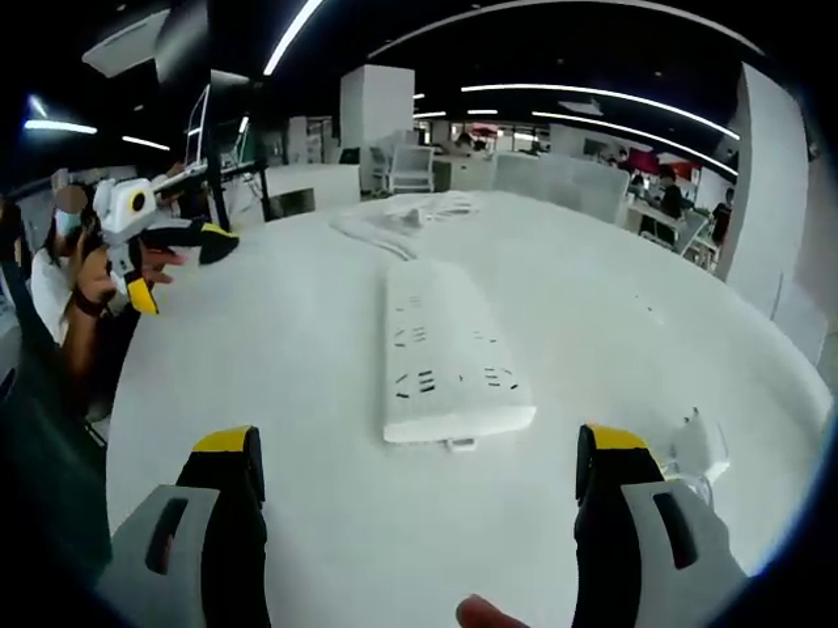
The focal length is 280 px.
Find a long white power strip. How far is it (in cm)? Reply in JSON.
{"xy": [455, 389], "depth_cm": 15.5}
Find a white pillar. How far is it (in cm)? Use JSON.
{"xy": [376, 92], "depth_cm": 346.7}
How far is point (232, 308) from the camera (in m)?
0.27
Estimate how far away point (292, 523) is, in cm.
10.3
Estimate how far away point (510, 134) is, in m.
4.24
